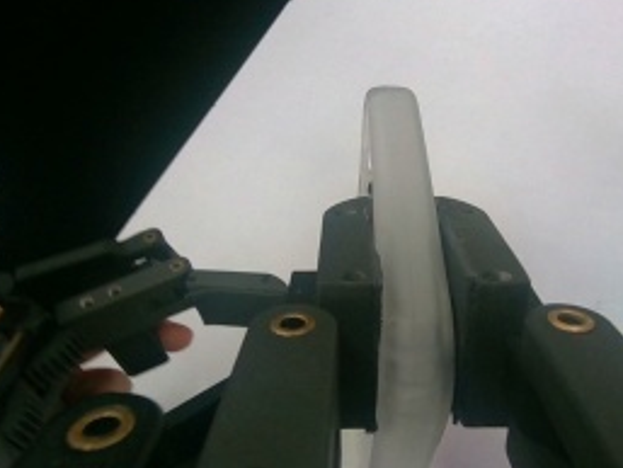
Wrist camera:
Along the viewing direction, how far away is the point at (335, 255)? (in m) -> Close to 0.090 m.
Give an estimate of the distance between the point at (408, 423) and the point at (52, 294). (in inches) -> Best guess: 6.4 in.
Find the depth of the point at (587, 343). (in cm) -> The camera is 6.7 cm from the point at (587, 343).
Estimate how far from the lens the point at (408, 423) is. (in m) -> Depth: 0.087 m.
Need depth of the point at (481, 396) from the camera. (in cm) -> It's roughly 8.2 cm from the lens.
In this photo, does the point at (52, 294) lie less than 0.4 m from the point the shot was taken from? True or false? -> true
